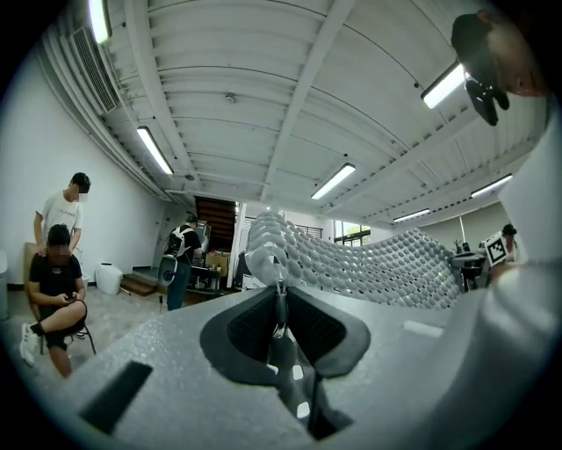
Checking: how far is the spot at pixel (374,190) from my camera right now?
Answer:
around 2.67 m
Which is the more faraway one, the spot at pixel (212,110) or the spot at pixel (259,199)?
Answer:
the spot at pixel (259,199)
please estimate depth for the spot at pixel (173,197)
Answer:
around 3.19 m
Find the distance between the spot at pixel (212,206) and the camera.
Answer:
around 3.71 m
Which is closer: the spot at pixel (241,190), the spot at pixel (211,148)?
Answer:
the spot at pixel (211,148)
